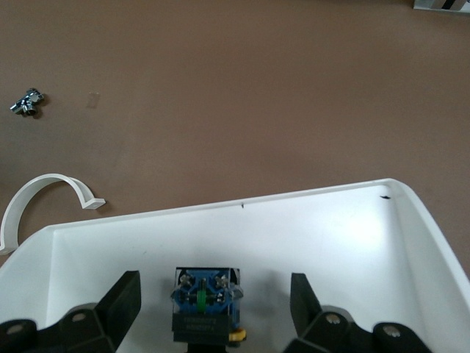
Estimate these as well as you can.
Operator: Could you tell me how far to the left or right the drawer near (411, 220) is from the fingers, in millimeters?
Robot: Estimate: 112 mm right.
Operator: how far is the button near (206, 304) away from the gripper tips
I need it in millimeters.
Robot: My estimate: 14 mm.
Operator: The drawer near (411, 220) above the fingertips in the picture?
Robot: Yes.
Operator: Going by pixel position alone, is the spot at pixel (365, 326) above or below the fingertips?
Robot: The spot at pixel (365, 326) appears below the fingertips in the photo.
